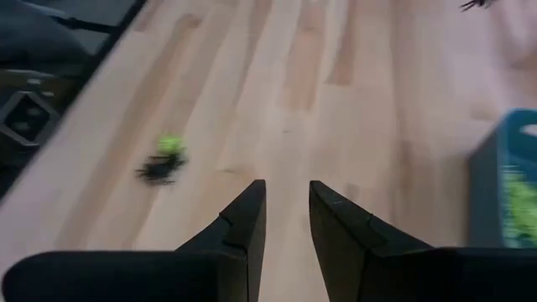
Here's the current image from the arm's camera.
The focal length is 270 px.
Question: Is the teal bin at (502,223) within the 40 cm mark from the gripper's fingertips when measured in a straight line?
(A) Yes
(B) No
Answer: (A) Yes

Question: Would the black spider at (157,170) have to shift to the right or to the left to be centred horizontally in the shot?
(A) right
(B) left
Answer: (A) right

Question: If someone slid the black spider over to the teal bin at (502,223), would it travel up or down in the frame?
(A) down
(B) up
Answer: (A) down

